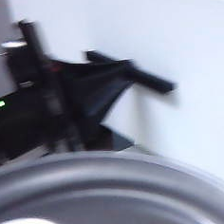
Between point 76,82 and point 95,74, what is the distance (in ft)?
0.087

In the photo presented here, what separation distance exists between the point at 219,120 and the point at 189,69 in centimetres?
5.5

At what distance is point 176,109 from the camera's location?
44.3 centimetres

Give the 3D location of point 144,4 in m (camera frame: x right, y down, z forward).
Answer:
(0.031, -0.101, 0.418)

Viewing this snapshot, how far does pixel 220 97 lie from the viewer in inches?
14.81

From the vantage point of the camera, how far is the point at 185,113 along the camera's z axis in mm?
433

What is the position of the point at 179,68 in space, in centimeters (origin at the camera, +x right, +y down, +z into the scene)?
(6.4, -4.1, 41.1)

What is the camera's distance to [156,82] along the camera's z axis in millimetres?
437

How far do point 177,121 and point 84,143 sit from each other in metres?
0.099

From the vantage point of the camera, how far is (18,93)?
1.408 feet

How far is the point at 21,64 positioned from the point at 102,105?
8.8 centimetres

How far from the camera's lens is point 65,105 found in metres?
0.434

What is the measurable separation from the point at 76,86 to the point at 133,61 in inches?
2.98

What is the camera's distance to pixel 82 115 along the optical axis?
0.444 m

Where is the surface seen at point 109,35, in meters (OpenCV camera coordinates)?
(-0.002, -0.084, 0.494)

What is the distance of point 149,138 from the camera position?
0.513 metres

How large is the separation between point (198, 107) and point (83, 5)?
7.60 inches

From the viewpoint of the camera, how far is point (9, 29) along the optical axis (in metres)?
2.483
